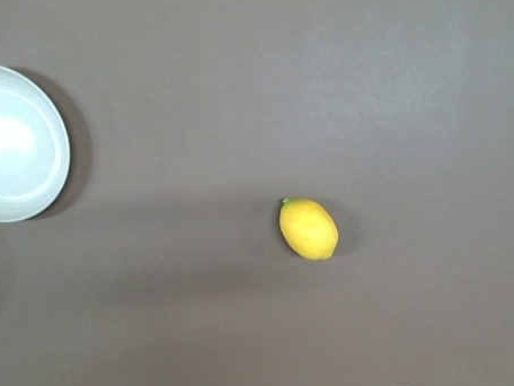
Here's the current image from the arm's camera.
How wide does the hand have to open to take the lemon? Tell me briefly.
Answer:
About 7.0 cm.
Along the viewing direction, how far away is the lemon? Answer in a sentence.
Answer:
The lemon sits about 52.6 cm away.
